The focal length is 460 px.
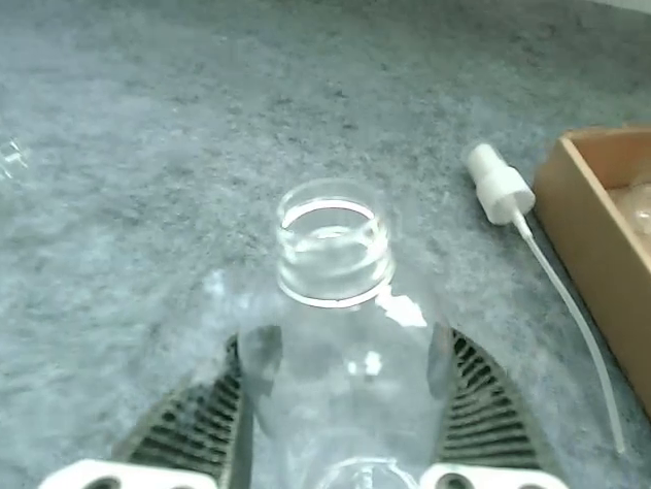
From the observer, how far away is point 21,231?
0.679ft

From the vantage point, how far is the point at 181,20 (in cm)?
30.4

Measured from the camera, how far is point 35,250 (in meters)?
0.202

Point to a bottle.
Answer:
[331,243]

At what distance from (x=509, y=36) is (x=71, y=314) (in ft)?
1.029

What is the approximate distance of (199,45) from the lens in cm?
29.0

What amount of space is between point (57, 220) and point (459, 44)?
0.263 meters

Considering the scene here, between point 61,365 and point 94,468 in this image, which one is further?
point 61,365

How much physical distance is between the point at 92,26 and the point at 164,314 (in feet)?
0.687

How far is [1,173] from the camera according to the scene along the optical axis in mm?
224

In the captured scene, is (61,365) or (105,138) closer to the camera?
(61,365)

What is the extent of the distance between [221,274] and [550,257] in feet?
0.500

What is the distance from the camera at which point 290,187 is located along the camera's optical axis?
23.2cm

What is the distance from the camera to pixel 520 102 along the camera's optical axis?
11.07 inches

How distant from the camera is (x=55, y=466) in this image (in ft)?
0.515

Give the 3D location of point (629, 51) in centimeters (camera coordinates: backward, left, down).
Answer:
(-32.0, -21.4, -13.6)

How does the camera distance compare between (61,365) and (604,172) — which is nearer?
(61,365)

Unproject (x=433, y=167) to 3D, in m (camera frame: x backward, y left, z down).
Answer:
(-0.246, -0.057, -0.041)
